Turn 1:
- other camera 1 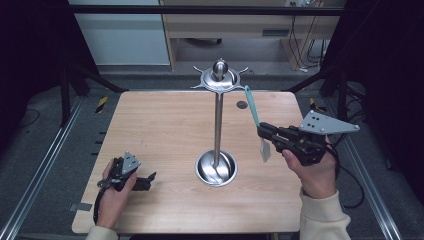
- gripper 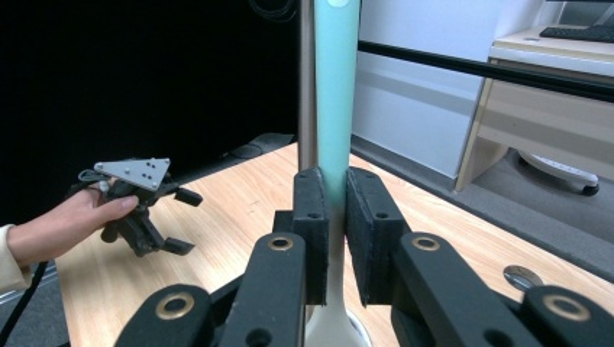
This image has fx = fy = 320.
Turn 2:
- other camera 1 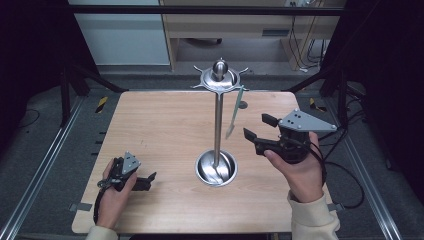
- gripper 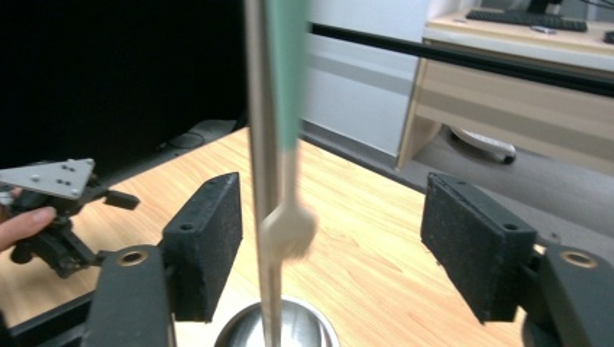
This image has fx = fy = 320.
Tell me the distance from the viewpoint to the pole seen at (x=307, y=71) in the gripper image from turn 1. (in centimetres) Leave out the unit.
18.8
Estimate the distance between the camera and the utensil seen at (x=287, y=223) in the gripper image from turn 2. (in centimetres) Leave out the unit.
11.5
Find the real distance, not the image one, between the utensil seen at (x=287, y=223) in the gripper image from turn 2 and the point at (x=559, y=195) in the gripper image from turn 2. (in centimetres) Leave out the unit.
198.5
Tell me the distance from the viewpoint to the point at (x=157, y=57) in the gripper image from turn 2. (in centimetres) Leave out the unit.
142.5
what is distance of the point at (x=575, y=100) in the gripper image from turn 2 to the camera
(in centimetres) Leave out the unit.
113.6
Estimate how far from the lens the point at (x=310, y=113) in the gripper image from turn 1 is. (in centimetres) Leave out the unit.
20.3
